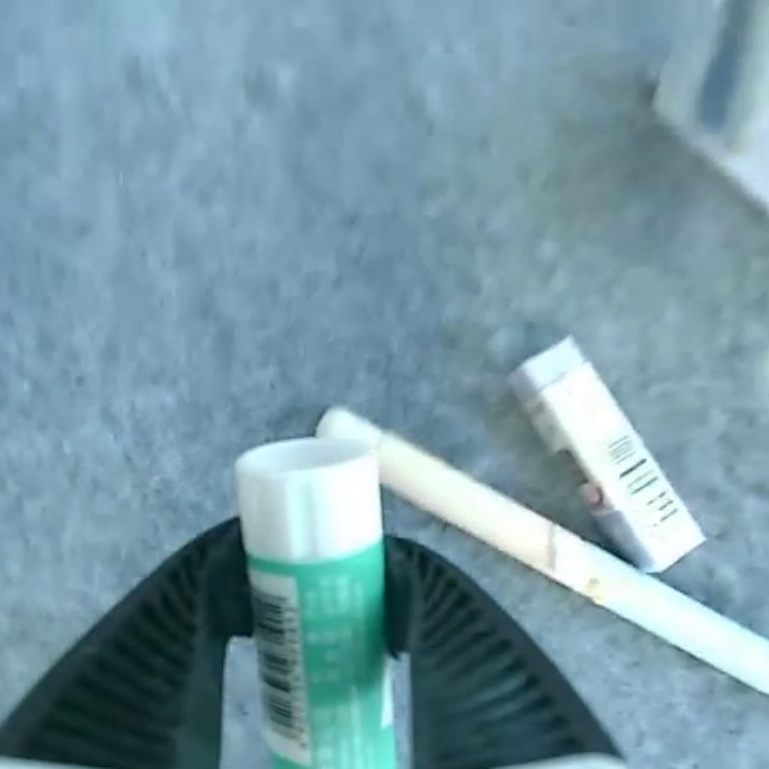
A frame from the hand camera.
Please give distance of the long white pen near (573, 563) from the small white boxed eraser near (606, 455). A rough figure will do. approximately 3 centimetres
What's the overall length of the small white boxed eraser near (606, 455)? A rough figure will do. approximately 6 centimetres
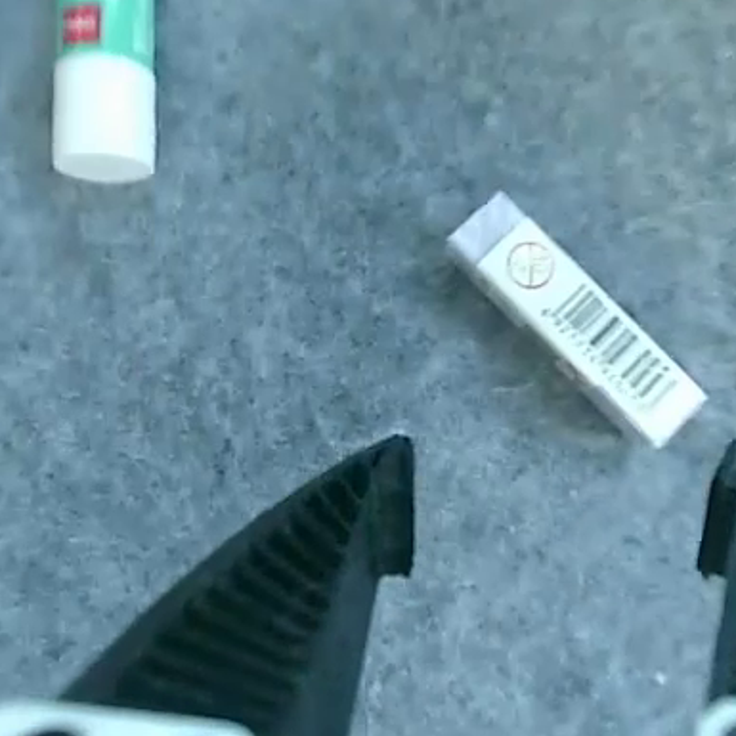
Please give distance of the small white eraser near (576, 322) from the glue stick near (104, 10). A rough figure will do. approximately 12 centimetres
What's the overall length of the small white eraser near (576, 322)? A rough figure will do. approximately 6 centimetres
